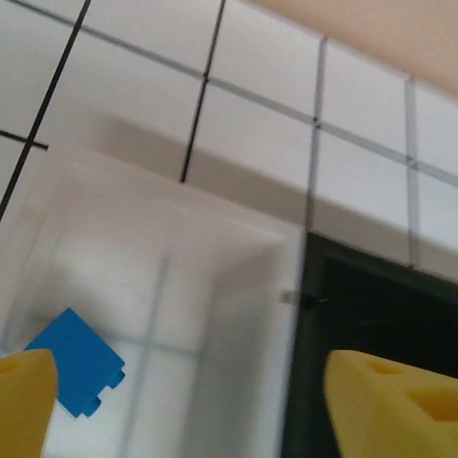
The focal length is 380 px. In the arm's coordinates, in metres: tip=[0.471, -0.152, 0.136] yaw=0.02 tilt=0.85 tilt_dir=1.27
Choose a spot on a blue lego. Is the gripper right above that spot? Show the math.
Blue lego: pixel (89, 366)
Going straight down, the gripper lands at: (121, 366)
Offset right in the image ≈ -0.014 m
Offset up in the image ≈ 0.000 m
Image right, in the arm's axes = (cos(yaw), sin(yaw)) = (cos(0.02), sin(0.02)) = (1.000, 0.020)
Image up, in the arm's axes = (-sin(yaw), cos(yaw)) = (-0.020, 1.000)
Move = offset right × image right + offset up × image up = -0.014 × (1.000, 0.020) + 0.000 × (-0.020, 1.000) = (-0.014, 0.000) m
New position = tip + move = (0.471, -0.152) + (-0.014, 0.000) = (0.457, -0.152) m
Distance to move = √((-0.014)² + 0.000²) = 0.014 m
Lined up (within 0.02 m)? 0.014 < 0.02, so yes
